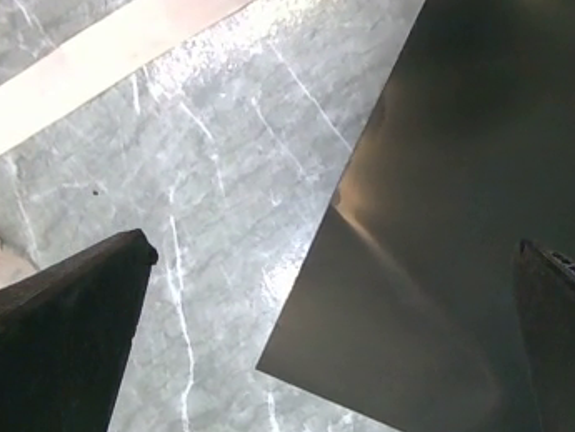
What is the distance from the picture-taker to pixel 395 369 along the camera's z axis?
1.030ft

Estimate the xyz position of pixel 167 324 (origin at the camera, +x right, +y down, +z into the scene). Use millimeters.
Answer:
(-57, 52, 324)

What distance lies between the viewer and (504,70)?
0.874ft

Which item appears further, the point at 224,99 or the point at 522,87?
the point at 224,99

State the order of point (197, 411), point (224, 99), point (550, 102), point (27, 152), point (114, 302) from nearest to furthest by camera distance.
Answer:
point (114, 302) < point (550, 102) < point (224, 99) < point (27, 152) < point (197, 411)

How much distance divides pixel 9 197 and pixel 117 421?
0.123 meters

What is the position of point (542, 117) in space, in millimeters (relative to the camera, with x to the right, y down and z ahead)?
(110, -42, 269)

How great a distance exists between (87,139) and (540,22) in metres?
0.205

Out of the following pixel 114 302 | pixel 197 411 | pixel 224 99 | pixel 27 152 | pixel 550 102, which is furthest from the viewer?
pixel 197 411

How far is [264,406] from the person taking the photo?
33.0 centimetres

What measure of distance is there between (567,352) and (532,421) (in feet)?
0.745

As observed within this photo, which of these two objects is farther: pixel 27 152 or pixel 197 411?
pixel 197 411

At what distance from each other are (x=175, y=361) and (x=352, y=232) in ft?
0.359

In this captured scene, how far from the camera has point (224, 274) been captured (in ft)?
1.025

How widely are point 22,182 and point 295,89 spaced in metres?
0.135

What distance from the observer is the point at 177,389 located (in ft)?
1.096

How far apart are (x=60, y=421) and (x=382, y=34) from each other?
0.206 metres

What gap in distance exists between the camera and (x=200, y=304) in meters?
0.319

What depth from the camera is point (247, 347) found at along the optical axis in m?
0.322

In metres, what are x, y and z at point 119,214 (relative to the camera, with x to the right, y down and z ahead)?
(-0.077, -0.001, 0.311)

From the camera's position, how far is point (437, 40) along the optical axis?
0.876ft

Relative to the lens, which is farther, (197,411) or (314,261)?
(197,411)

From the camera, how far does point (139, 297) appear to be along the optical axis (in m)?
0.153
